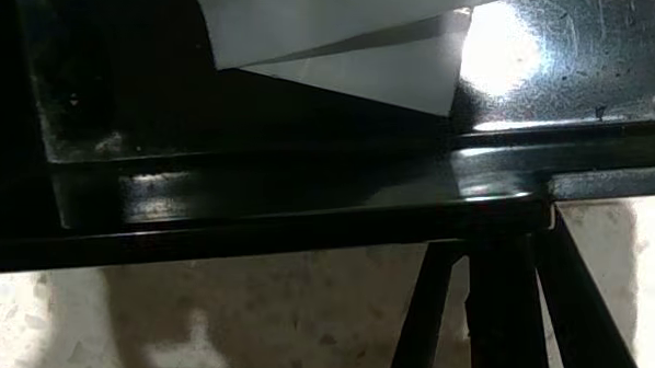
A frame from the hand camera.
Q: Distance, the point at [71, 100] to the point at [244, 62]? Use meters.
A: 0.031 m
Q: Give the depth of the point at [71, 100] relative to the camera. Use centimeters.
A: 13.4 cm
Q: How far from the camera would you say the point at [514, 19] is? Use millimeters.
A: 129 mm
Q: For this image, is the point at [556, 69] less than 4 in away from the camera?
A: No
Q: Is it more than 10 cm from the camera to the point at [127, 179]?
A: Yes
